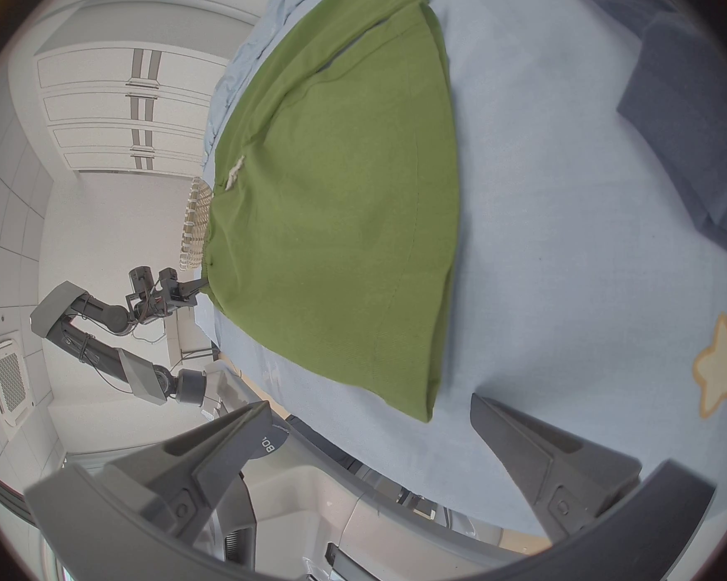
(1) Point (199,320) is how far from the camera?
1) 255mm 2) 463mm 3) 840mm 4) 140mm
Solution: 3)
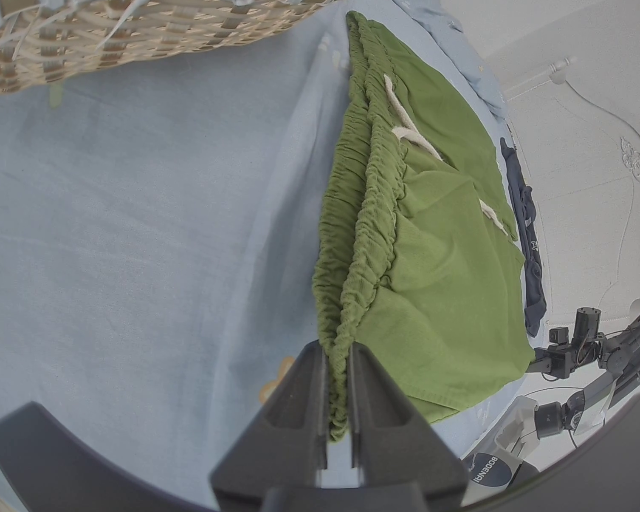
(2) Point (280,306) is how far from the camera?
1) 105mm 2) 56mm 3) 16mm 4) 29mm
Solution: 1)
